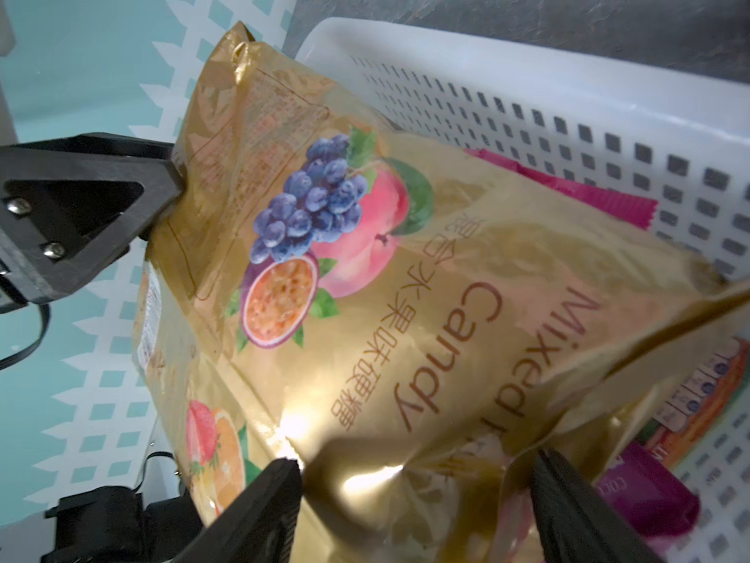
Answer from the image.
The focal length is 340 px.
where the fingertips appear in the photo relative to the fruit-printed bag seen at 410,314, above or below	below
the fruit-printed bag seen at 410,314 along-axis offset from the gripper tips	22 millimeters
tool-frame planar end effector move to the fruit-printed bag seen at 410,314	2 millimeters left, then 39 millimeters up
